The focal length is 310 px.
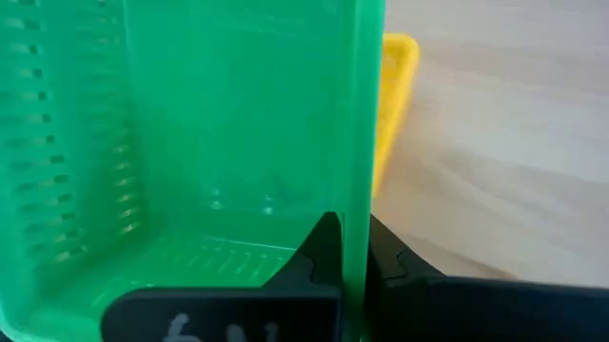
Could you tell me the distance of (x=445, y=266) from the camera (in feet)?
0.693

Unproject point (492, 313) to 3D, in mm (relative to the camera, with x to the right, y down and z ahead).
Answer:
(21, 16, 35)

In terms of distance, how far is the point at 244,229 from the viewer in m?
0.166

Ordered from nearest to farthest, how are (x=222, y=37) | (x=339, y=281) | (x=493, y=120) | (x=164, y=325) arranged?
(x=164, y=325) < (x=339, y=281) < (x=222, y=37) < (x=493, y=120)

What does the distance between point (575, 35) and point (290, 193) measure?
21.3 centimetres

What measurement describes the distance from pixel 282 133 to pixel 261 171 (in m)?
0.023

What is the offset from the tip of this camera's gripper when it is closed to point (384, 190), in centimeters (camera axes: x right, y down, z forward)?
(4.8, -0.4, 12.9)

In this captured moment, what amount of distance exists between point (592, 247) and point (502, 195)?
5.4cm

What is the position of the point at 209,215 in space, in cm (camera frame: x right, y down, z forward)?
(-5.4, 2.3, 16.7)

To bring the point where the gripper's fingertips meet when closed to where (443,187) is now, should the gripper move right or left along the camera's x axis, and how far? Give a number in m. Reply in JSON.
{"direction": "right", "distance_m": 0.086}

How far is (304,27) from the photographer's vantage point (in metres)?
0.139

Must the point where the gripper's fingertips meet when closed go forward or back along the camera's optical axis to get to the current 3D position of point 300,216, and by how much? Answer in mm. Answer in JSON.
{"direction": "forward", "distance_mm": 49}

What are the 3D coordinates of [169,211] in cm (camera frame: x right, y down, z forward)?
(-7.7, 2.2, 17.1)

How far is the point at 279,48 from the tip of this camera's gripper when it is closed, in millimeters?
86

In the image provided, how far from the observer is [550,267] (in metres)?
0.187

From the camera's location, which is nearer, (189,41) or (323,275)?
(323,275)

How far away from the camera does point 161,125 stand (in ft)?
0.529

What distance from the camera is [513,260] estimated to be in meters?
0.196

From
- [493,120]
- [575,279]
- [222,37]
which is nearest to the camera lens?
[222,37]

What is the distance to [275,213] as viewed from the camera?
0.161 meters

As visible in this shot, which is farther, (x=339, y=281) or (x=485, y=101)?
(x=485, y=101)

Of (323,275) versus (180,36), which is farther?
(180,36)

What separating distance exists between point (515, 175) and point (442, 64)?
0.097 metres

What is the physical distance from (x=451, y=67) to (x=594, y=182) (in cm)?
11.6

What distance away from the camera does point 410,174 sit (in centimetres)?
23.1

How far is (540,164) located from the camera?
7.75 inches
